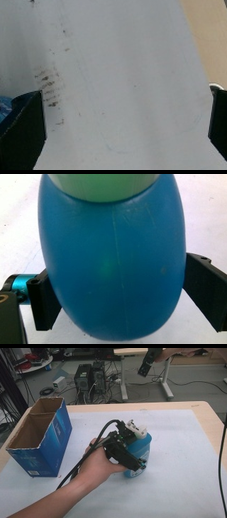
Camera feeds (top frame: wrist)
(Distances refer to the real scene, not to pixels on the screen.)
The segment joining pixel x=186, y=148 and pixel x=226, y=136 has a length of 33.2 cm.
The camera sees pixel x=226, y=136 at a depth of 8.9 cm.
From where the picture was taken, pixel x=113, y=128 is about 38.9 cm away.
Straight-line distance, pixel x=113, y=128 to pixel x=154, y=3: 23.0 cm.
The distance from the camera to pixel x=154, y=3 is 41.2 cm.
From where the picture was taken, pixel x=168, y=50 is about 40.7 cm away.
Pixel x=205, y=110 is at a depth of 40.5 cm.
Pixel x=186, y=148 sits 39.8 cm from the camera.
